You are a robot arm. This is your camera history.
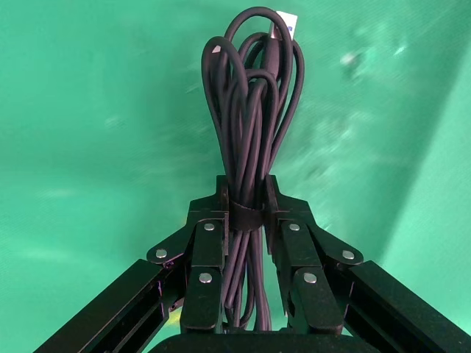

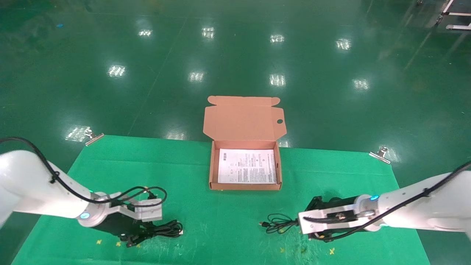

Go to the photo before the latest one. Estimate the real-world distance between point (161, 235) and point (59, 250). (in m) 0.06 m
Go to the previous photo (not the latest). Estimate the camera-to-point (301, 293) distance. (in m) 0.09 m
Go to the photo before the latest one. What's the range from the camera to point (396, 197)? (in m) 0.17 m
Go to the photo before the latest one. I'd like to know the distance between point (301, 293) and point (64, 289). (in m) 0.17 m
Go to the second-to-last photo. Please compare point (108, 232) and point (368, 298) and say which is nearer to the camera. point (368, 298)
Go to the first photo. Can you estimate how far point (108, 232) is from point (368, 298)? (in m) 0.14 m
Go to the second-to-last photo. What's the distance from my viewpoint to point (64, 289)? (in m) 0.19 m
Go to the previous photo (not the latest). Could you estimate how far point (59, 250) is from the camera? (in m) 0.19 m
